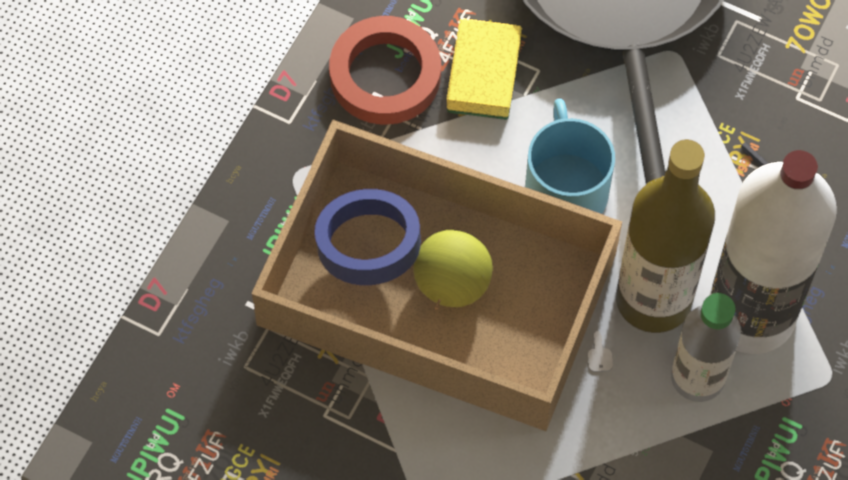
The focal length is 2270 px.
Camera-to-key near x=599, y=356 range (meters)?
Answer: 2.19
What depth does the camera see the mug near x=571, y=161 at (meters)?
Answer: 2.28
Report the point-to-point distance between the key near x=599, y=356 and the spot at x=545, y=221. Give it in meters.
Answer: 0.14
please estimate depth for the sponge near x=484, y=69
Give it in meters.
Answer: 2.30
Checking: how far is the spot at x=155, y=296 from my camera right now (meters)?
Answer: 2.22
